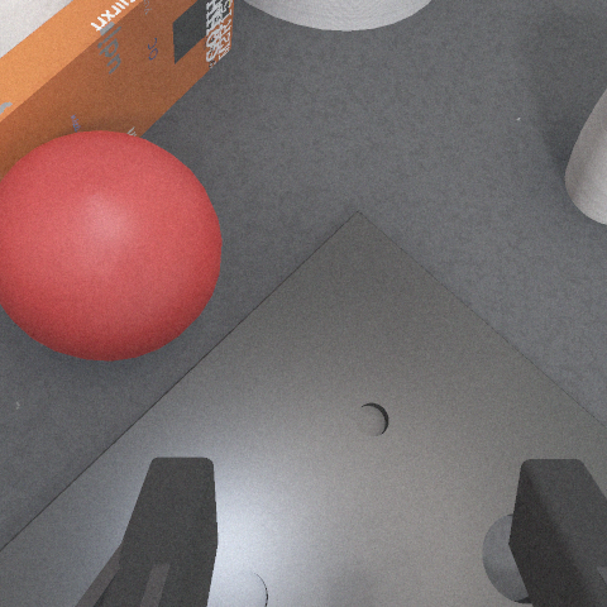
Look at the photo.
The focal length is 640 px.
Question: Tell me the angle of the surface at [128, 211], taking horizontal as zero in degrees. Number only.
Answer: 21

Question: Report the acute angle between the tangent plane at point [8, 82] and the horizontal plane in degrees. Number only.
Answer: 0

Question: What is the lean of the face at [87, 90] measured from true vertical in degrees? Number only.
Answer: 0

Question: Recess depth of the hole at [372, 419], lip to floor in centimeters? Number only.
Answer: 0.4

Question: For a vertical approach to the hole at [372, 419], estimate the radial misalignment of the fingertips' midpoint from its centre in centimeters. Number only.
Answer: 3.2

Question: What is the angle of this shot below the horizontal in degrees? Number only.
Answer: 68

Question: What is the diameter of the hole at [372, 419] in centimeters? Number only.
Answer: 0.9

